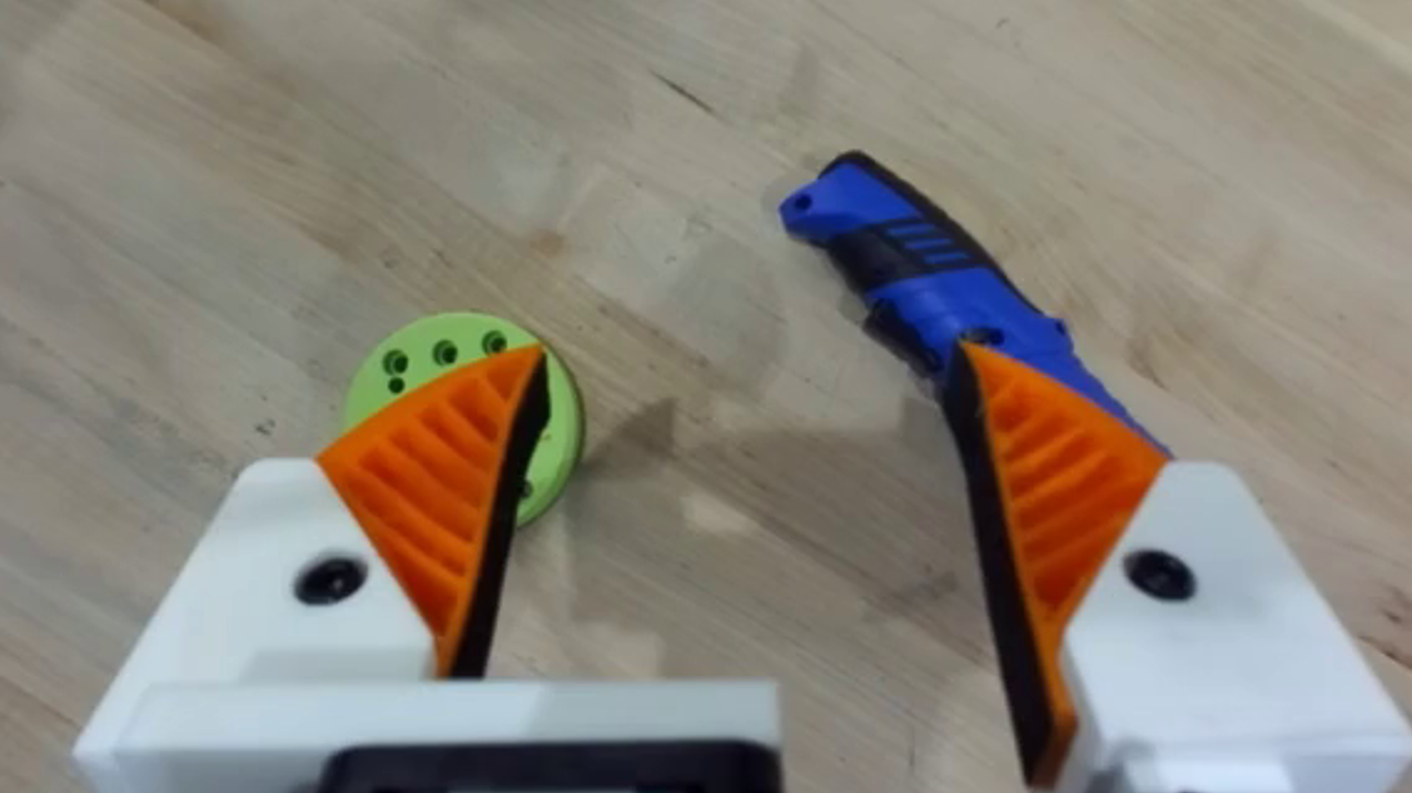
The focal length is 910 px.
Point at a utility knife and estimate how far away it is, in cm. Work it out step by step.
Position in the image: (940, 294)
Edge pixels: (915, 366), (1003, 271)
Apparent size = sqrt((1003 - 915)^2 + (366 - 271)^2) = 129 px
Real size: about 4.8 cm
Depth = focal length * real size / apparent size = 910 * 4.8 / 129 = 33.9 cm
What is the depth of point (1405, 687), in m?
0.352
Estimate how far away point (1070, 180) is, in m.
0.376
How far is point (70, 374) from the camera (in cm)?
35.6
